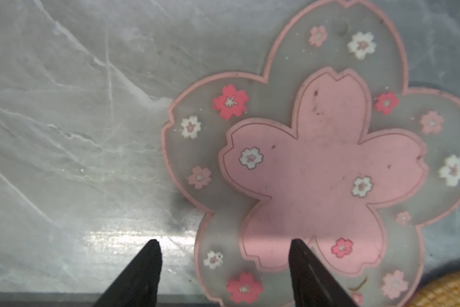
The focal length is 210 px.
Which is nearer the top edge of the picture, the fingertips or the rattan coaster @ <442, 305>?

the fingertips

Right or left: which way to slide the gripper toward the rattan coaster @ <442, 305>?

right

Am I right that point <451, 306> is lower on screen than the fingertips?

yes

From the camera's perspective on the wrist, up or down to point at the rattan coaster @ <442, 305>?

down

